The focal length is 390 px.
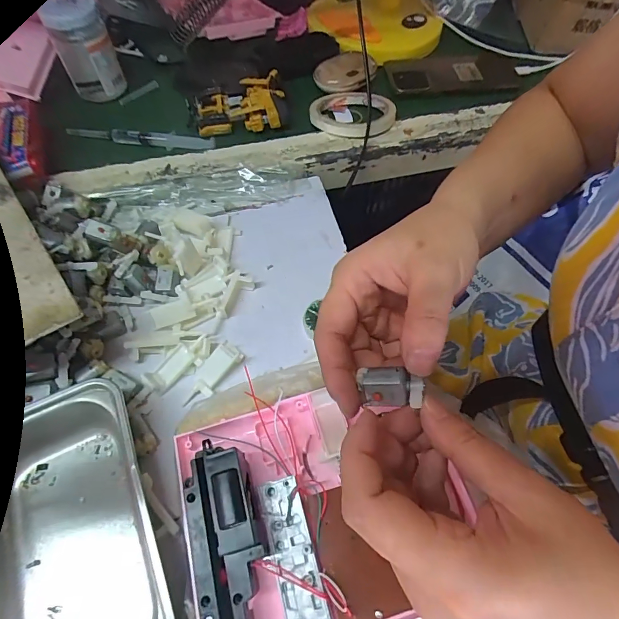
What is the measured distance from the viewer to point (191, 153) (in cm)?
42.5

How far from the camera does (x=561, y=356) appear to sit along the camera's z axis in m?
0.220

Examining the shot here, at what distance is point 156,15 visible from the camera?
0.570 metres

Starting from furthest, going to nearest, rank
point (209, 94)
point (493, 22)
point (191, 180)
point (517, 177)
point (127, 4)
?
point (493, 22) > point (127, 4) > point (209, 94) > point (191, 180) > point (517, 177)

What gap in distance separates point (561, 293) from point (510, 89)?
0.410 meters

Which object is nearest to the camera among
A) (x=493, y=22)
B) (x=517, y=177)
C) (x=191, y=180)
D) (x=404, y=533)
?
(x=404, y=533)

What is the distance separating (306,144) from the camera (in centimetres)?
43.6

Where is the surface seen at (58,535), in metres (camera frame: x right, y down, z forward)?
(-0.163, 0.146, 0.255)

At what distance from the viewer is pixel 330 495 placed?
23.7 centimetres

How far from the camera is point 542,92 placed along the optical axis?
323mm

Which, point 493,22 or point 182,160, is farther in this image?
point 493,22

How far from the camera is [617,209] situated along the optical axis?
19.3 centimetres

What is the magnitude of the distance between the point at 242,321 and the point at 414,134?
29.1cm

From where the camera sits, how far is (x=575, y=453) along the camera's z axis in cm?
25.6

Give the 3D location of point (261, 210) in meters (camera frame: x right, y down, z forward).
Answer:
(-0.050, -0.103, 0.407)

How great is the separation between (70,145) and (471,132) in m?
0.456

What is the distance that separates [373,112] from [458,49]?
0.716 ft

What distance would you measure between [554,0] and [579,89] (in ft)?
1.180

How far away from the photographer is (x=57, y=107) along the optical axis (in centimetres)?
46.4

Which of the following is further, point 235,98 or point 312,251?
point 235,98

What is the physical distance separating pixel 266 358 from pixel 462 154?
34.5 centimetres

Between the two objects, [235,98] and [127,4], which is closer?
[235,98]

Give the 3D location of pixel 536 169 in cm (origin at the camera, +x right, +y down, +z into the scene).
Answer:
(17.2, -10.6, 29.7)
